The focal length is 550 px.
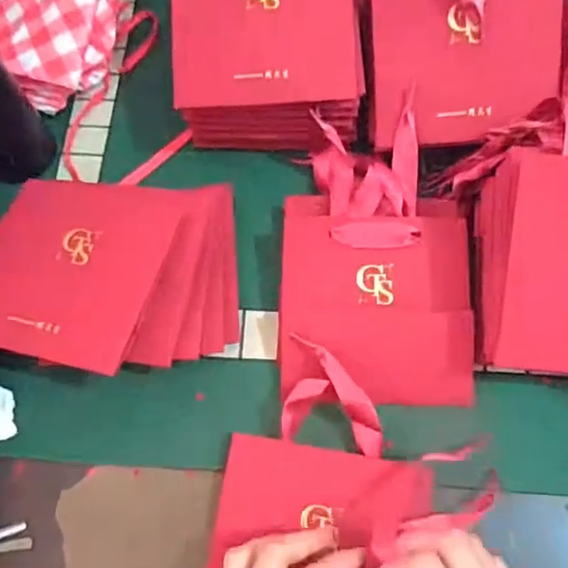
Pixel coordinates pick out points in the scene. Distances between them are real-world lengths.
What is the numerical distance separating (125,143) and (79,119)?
5.0 cm

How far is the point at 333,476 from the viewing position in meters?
0.386

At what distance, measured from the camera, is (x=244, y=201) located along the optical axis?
1.577 feet

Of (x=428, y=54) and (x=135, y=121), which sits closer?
(x=428, y=54)

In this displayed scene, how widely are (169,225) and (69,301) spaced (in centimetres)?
9.0

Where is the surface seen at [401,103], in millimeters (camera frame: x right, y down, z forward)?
(92, -142, 436)

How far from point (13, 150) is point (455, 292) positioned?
1.261 ft

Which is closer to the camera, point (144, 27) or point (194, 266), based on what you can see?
point (194, 266)

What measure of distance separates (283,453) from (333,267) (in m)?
0.141

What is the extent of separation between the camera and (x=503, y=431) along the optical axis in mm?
429

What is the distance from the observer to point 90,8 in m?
0.499

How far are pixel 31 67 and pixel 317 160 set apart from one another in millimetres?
268

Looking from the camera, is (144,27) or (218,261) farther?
(144,27)

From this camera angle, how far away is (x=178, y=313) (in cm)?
40.4

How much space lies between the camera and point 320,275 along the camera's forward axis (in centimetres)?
42.2

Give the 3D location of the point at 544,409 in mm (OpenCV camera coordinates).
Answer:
(191, 92, 409)

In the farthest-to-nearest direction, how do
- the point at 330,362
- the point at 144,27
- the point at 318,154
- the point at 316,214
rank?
the point at 144,27 > the point at 318,154 > the point at 316,214 > the point at 330,362

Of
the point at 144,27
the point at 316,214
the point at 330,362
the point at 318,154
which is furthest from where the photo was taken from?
the point at 144,27

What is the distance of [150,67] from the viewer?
0.526m

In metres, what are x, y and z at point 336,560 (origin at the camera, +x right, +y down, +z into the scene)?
(0.030, 0.161, 0.323)

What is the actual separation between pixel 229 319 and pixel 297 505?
14.4 centimetres

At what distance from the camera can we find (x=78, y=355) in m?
0.371

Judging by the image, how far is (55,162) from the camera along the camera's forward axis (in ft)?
1.629
